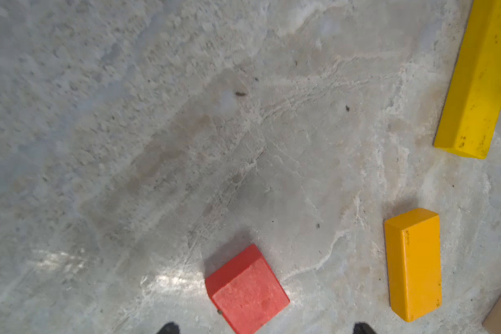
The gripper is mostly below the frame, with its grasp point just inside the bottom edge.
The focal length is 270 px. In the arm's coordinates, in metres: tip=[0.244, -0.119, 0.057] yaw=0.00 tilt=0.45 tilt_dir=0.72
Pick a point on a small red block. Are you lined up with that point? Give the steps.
Small red block: pixel (245, 290)
Spot straight below the gripper: (244, 283)
Offset right in the picture ≈ 0.000 m
Offset up in the picture ≈ -0.003 m
Picture right, in the arm's axes = (cos(yaw), sin(yaw)) = (cos(0.00), sin(0.00)) = (1.000, 0.000)
Picture up, in the arm's axes = (-sin(yaw), cos(yaw)) = (0.000, 1.000)
Move = offset right × picture right + offset up × picture up = 0.000 × (1.000, 0.000) + (-0.003) × (0.000, 1.000) = (0.000, -0.003) m
Target = tip + move = (0.244, -0.119) + (0.000, -0.003) = (0.244, -0.122) m
Length of the move = √(0.000² + (-0.003)²) = 0.003 m
Lined up (within 0.02 m)? 0.003 < 0.02, so yes
